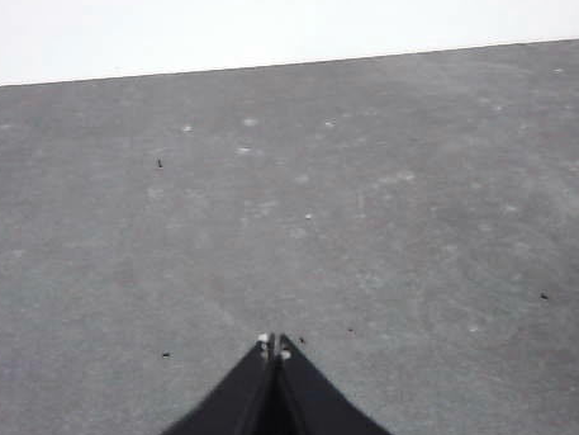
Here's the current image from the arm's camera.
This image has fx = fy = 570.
How far into the scene is the spot at x=161, y=79, counting from the camera?
(A) 0.360 metres (B) 0.736 metres
-> (B) 0.736 metres
How far does the camera sit from the spot at x=257, y=31?
(A) 0.749 metres (B) 0.511 metres
-> (A) 0.749 metres
Going by depth from the camera, is the spot at x=86, y=166 the nearer one relative to the spot at x=345, y=341?
(A) No (B) Yes
-> (A) No
Along the viewing direction, how far away is the spot at x=314, y=118?
(A) 1.724 metres (B) 1.217 metres (C) 0.606 metres (D) 0.859 metres
-> (C) 0.606 metres
Please determine how far apart the spot at x=257, y=31 and the spot at x=161, y=79 are.
(A) 0.024 metres (B) 0.043 metres (C) 0.138 metres (D) 0.077 metres
-> (C) 0.138 metres
Calculate the distance from the spot at x=86, y=166 to the spot at x=370, y=256.
(A) 0.277 metres (B) 0.529 metres
-> (A) 0.277 metres
